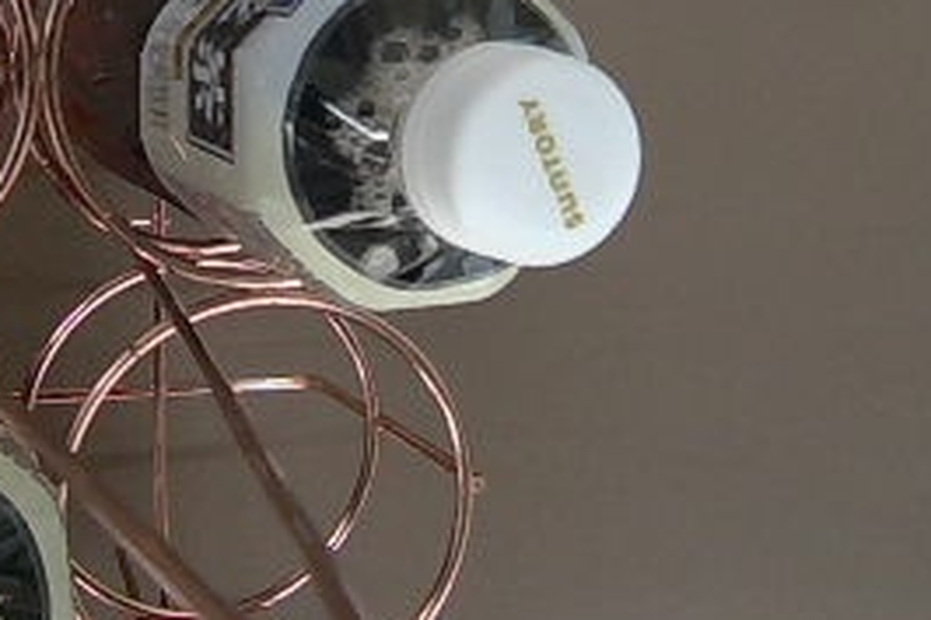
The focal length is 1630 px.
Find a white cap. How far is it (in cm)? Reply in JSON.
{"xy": [523, 145], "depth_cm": 23.6}
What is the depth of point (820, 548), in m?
0.474
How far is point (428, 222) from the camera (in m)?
0.242
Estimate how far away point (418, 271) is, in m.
0.267
